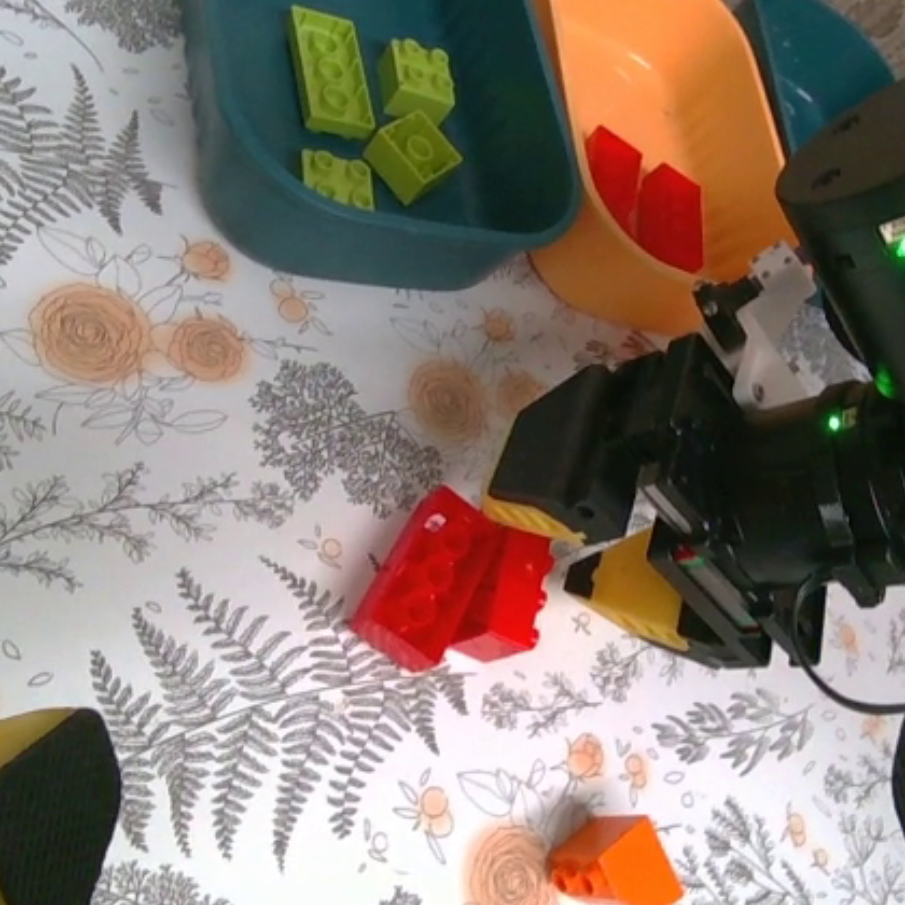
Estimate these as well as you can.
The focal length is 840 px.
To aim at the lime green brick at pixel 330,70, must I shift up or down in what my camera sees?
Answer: up
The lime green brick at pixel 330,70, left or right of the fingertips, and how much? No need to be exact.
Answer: left by 8 cm
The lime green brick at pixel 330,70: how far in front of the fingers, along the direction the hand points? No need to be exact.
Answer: 36 cm
